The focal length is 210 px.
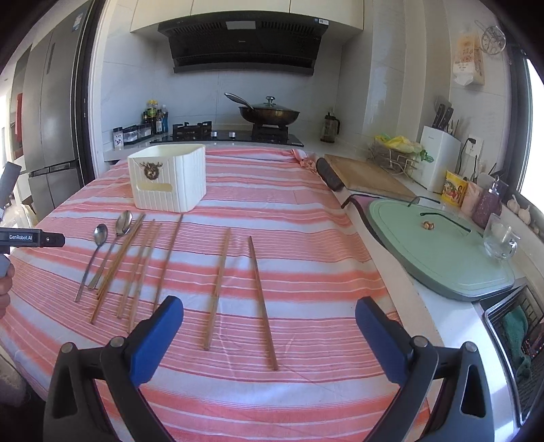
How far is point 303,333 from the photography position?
0.216m

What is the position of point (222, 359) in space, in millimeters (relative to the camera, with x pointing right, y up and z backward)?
(-47, -126, -182)

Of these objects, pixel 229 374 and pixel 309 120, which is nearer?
pixel 229 374

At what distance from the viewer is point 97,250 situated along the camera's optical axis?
0.943ft

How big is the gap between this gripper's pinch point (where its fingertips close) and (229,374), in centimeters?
11.3

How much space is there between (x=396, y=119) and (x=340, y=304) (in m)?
0.969

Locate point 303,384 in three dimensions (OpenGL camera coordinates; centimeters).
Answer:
(3.4, -14.5, -16.3)

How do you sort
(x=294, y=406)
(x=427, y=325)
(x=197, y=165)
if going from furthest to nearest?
(x=197, y=165), (x=427, y=325), (x=294, y=406)

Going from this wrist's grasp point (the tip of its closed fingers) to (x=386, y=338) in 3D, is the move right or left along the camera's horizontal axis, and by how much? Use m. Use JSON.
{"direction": "right", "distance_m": 0.050}

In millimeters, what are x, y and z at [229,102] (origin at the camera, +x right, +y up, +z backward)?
(-256, 866, -1154)

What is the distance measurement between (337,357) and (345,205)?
341 millimetres

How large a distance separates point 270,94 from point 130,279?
4.340 ft

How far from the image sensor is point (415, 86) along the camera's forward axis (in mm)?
567

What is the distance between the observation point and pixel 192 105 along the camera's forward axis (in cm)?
114.6

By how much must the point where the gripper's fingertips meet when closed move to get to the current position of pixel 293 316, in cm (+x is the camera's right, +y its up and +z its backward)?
(2.9, -6.1, -10.7)

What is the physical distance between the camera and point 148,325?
0.078 metres

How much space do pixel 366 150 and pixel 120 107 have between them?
1.316 meters

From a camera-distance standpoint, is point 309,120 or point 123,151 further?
point 309,120

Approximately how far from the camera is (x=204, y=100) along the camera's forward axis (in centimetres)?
113.5

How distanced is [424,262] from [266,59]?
1.301 meters

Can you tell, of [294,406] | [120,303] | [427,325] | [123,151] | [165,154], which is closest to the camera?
[294,406]

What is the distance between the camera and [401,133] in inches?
29.40

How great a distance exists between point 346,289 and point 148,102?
1523 mm

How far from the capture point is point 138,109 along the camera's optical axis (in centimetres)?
94.9

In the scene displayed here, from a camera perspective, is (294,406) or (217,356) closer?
(294,406)

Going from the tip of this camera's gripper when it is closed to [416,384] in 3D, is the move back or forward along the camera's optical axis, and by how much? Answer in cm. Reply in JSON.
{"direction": "back", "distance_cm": 8.7}

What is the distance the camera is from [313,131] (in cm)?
124.8
